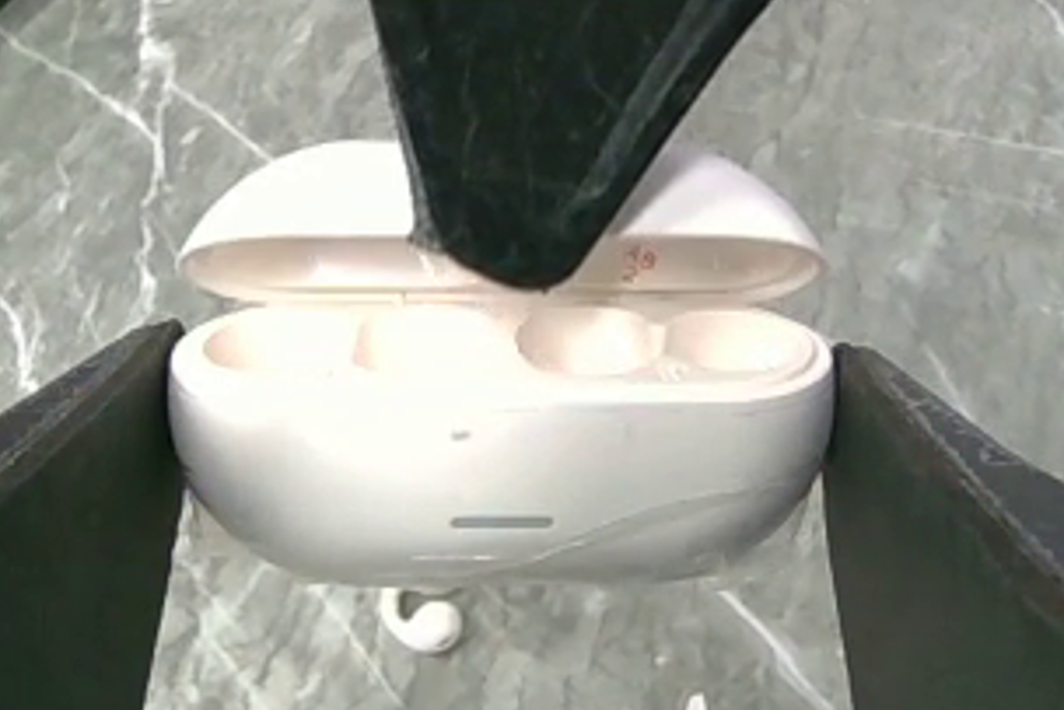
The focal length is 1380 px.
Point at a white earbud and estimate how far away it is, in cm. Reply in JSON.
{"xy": [428, 627], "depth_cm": 34.5}
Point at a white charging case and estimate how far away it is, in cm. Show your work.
Location: (414, 424)
Edge pixels: (173, 361), (831, 376)
Size in the image = √((831 − 173)² + (376 − 361)²) = 658 px
True size ≈ 6.4 cm
Depth = focal length × true size ÷ size in the image = 1380 × 6.4 ÷ 658 = 13.4 cm
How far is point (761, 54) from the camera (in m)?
0.47
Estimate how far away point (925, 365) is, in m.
0.38
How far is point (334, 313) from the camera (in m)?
0.14
